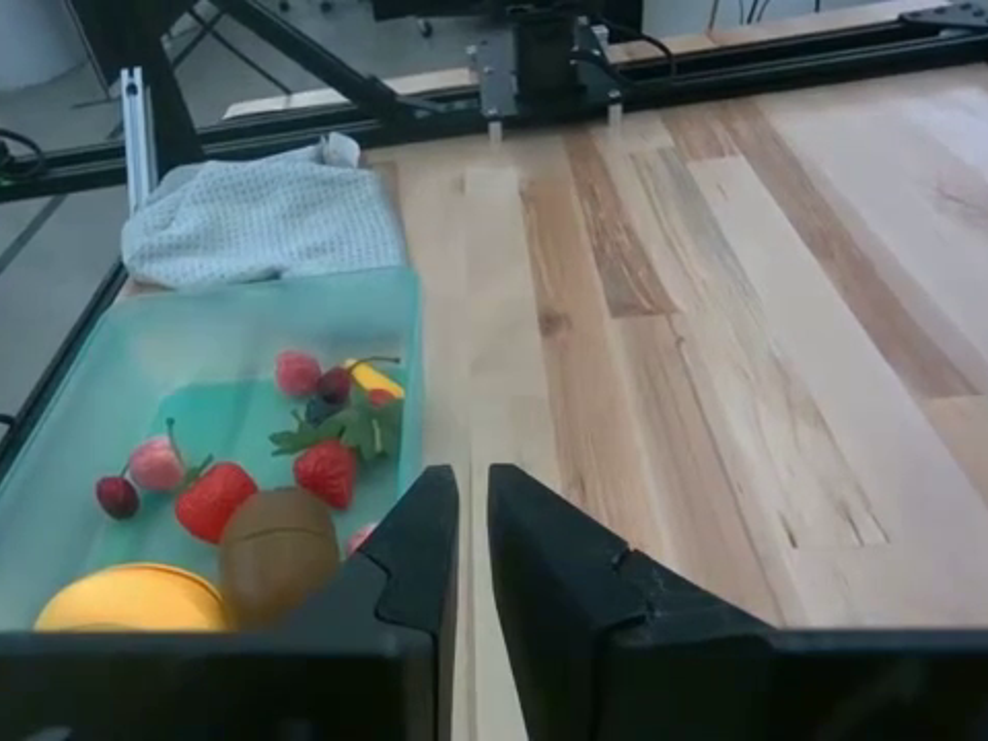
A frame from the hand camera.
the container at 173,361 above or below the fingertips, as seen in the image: above
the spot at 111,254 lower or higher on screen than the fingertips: higher
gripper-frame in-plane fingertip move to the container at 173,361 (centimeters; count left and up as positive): (16, -8)
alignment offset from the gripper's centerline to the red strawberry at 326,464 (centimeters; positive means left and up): (5, -10)
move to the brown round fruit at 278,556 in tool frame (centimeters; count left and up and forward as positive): (6, -11, 13)
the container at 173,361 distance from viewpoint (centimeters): 42
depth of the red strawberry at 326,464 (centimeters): 33
